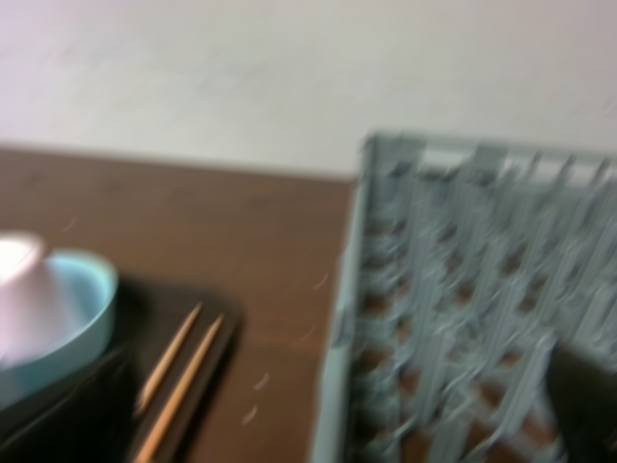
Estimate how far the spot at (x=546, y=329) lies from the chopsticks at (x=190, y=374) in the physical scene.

My estimate is 27.8 centimetres.

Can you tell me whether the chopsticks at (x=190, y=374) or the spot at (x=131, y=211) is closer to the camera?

Going with the chopsticks at (x=190, y=374).

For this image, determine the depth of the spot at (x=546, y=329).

Estimated at 32.8 centimetres.

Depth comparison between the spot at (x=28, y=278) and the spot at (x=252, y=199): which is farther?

That's the spot at (x=252, y=199).

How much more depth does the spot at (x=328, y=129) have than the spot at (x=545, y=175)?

About 8.6 centimetres further away.

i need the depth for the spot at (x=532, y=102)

It's 52.7 centimetres away.

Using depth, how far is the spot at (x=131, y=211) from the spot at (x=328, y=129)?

roughly 27.6 centimetres

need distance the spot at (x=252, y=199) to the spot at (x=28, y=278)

Straight line: 30.2 centimetres.

